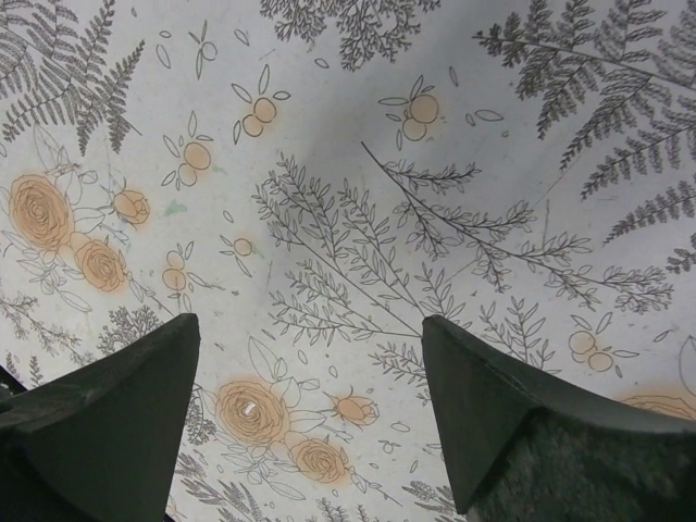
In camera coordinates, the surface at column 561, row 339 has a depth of 19 cm.
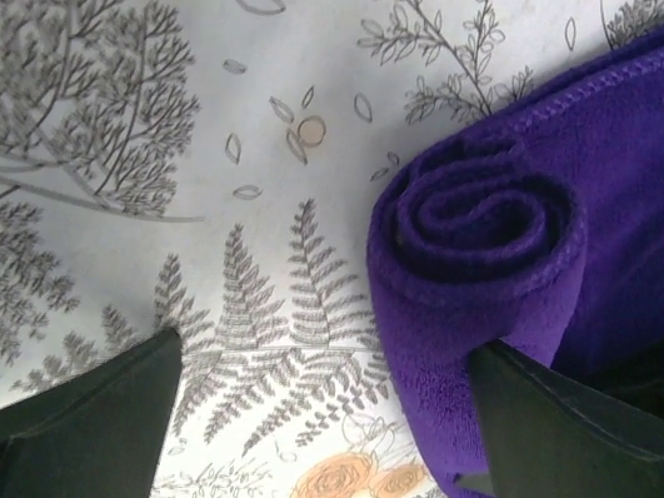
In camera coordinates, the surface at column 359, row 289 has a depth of 17 cm.
